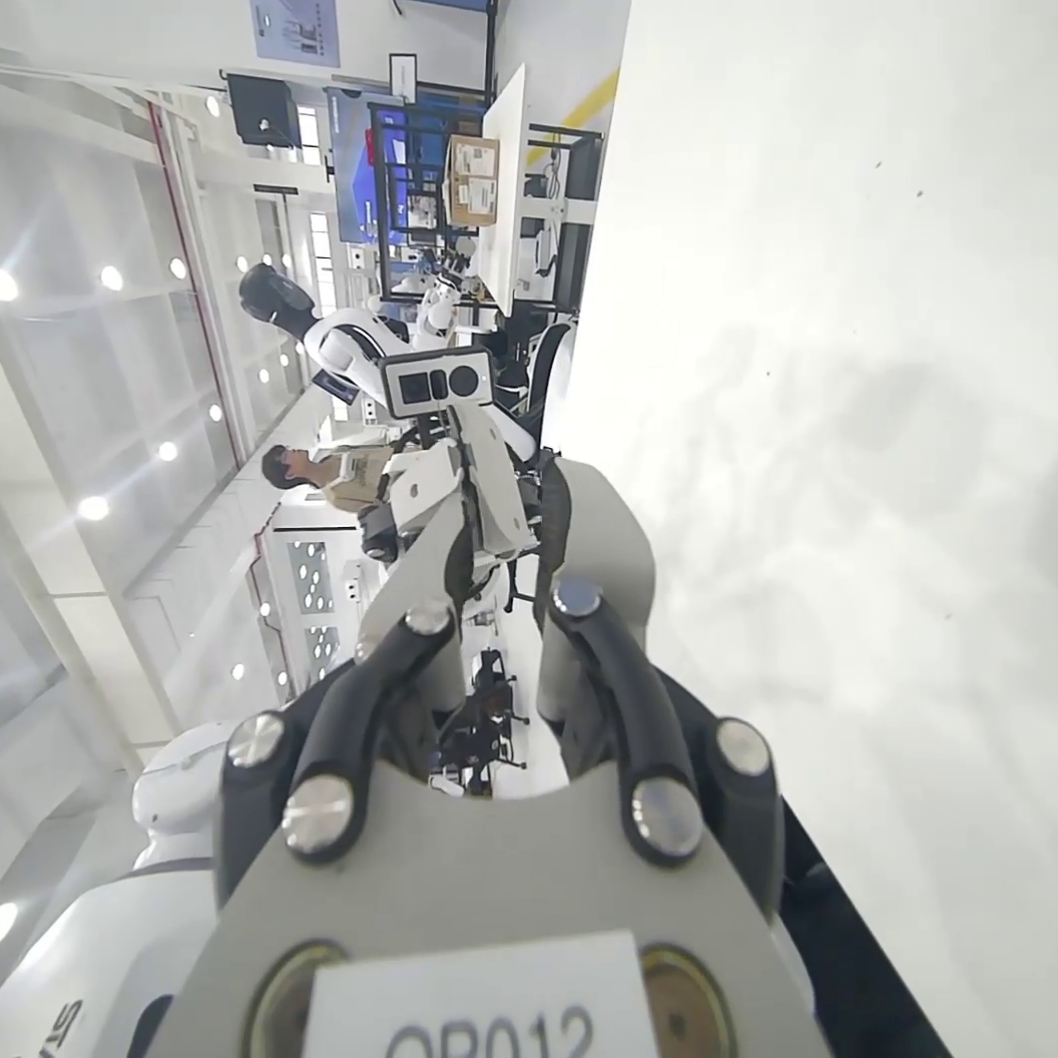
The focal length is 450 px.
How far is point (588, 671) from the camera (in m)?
0.08
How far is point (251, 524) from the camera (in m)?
5.78
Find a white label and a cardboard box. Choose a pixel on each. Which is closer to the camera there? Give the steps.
White label: pixel (570, 997), depth ≈ 4.4 cm
Cardboard box: pixel (473, 155), depth ≈ 142.9 cm
Compare the depths: 4.4 < 142.9
Closer to the camera: white label
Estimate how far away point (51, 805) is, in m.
4.37
